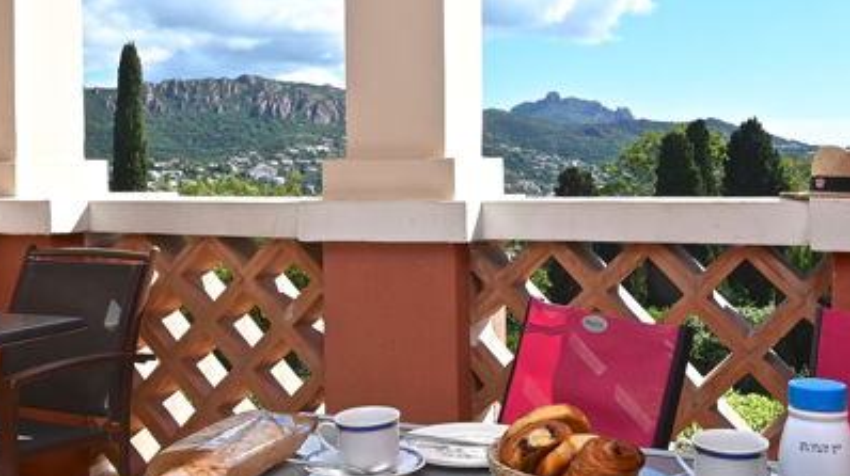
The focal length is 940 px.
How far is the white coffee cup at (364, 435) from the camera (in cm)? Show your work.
Edge pixels: (316, 430), (400, 430)
Real span ≈ 8.1 cm
Apparent span = 400 − 316 = 84 px
Depth = focal length × real span ÷ apparent span = 940 × 8.1 ÷ 84 = 90.6 cm
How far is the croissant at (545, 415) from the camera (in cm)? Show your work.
Edge pixels: (510, 423), (590, 427)
Real span ≈ 6.9 cm
Apparent span = √((590 − 510)² + (427 − 423)²) = 80 px
Depth = focal length × real span ÷ apparent span = 940 × 6.9 ÷ 80 = 81.1 cm
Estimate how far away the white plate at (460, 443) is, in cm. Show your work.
Edge pixels: (404, 436), (501, 436)
Real span ≈ 10.2 cm
Apparent span = 501 − 404 = 97 px
Depth = focal length × real span ÷ apparent span = 940 × 10.2 ÷ 97 = 98.8 cm
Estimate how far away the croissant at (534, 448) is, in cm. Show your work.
Edge pixels: (511, 467), (556, 422)
Real span ≈ 5.3 cm
Apparent span = √((556 − 511)² + (467 − 422)²) = 64 px
Depth = focal length × real span ÷ apparent span = 940 × 5.3 ÷ 64 = 77.8 cm
